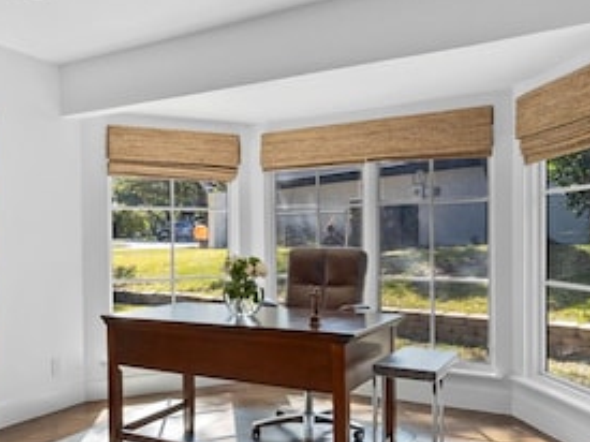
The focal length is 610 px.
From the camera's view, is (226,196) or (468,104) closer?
(468,104)

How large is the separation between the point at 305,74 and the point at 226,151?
67.9 inches

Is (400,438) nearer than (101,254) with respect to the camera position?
Yes

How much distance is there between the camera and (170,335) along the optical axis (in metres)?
2.98

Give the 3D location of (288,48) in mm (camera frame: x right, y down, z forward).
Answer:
(-49, -953, 3445)

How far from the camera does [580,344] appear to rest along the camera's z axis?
3.69m

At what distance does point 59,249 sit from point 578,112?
3.36 meters

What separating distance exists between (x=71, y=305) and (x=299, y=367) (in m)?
2.32

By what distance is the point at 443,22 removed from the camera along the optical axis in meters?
3.05

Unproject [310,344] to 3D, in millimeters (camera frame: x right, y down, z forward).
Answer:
(55, 531, 2627)

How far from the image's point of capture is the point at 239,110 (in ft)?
15.0

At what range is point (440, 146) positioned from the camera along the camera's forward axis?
4.40 m

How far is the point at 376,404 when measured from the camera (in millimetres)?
2690

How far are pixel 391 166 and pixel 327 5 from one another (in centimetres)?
166

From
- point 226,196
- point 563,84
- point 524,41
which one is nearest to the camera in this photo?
point 524,41

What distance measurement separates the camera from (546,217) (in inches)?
159

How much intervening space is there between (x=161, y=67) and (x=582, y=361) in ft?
10.1

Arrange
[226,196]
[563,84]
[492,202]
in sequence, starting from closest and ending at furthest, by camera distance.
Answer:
[563,84] < [492,202] < [226,196]

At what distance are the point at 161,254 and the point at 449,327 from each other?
2.24 metres

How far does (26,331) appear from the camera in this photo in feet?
13.0

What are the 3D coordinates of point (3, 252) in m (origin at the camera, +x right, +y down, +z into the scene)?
(-1.89, 0.20, 3.81)

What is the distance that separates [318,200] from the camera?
5.01m

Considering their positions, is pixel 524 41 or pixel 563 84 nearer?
pixel 524 41
